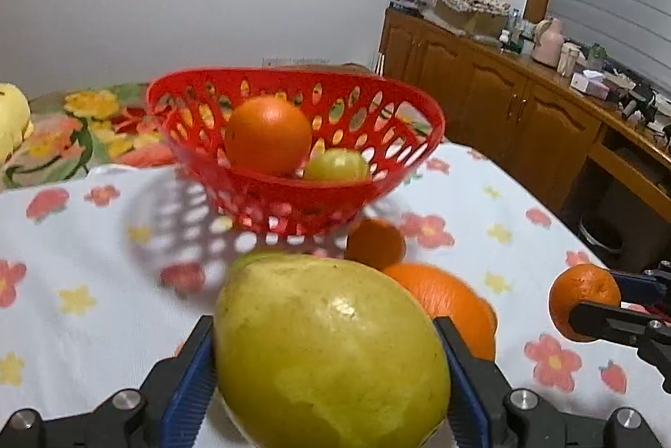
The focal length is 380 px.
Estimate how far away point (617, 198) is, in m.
1.31
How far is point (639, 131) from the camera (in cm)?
102.2
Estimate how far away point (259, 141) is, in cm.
32.3
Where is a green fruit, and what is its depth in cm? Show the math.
Position in the image: (337, 168)
Edges: (305, 166), (369, 166)
Size in pixels = 369 - 305 = 64 px
Actual size ≈ 5.4 cm
Depth = focal length · actual size / size in pixels = 380 · 5.4 / 64 = 32.1 cm
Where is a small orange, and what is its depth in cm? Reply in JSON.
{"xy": [585, 292], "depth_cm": 17.5}
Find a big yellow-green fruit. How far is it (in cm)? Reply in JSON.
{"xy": [331, 370], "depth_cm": 7.9}
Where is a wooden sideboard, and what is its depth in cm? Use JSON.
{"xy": [517, 107], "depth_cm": 143.5}
